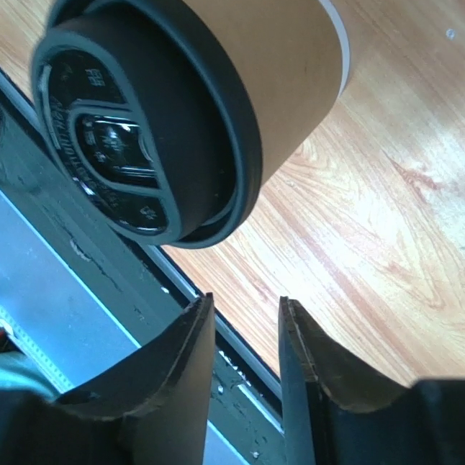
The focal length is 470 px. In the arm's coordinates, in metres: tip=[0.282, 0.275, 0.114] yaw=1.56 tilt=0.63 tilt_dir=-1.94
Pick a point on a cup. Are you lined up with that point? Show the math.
Cup: pixel (160, 114)
Going straight down, the gripper lands at: (370, 174)
Gap right in the image ~ -0.020 m
Gap up in the image ~ 0.062 m
Image right, in the arm's axes = (cos(yaw), sin(yaw)) = (cos(1.56), sin(1.56)) = (0.011, 1.000)
Image up, in the arm's axes = (-sin(yaw), cos(yaw)) = (-1.000, 0.011)
Move = gap right * image right + gap up * image up = -0.020 * (0.011, 1.000) + 0.062 * (-1.000, 0.011) = (-0.062, -0.019) m
Target = tip + move = (0.282, 0.275) + (-0.062, -0.019) = (0.220, 0.256) m
Distance to move = sqrt((-0.062)**2 + (-0.019)**2) = 0.065 m
Lined up (within 0.02 m)? 0.065 >= 0.02, so no
